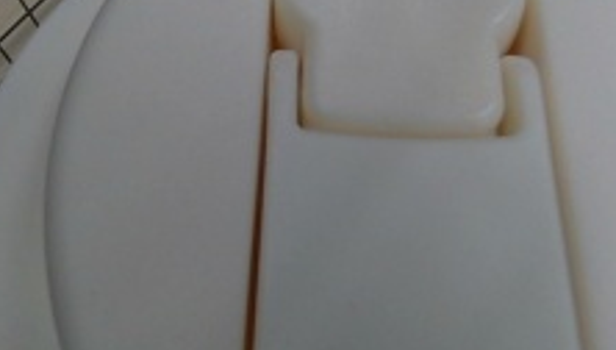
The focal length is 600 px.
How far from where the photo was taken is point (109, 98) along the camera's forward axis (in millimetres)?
63

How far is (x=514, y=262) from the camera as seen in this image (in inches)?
2.17

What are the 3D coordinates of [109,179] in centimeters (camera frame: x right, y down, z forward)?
(-2.0, 0.0, 5.9)

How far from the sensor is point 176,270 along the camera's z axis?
5.6cm

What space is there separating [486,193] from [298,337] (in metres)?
0.022

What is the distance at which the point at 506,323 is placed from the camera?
0.174 feet

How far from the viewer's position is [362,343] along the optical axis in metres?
0.052

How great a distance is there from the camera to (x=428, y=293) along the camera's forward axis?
0.177 ft

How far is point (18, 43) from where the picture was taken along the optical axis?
270 millimetres

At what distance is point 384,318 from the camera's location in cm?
5.3

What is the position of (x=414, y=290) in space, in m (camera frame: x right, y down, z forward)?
(0.009, 0.010, 0.054)

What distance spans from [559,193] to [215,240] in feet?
0.109

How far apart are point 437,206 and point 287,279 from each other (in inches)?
0.61

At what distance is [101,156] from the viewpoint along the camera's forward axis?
0.060m

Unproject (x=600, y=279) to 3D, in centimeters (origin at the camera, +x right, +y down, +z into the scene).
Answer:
(2.7, 0.9, 5.5)

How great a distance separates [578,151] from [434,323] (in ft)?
0.077
